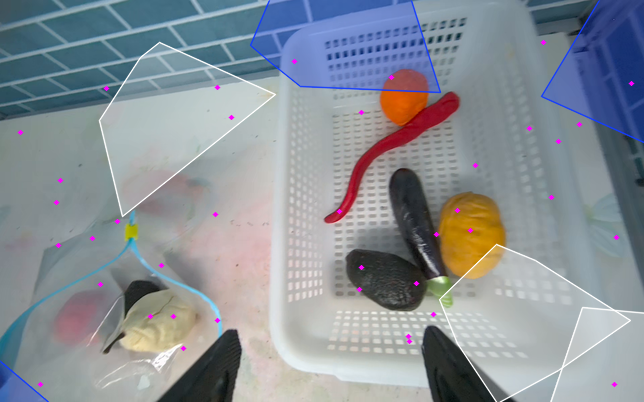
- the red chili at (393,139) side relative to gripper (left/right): right
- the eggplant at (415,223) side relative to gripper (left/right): right
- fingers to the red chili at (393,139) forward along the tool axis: 0.255 m
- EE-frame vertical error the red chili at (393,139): 0.029 m up
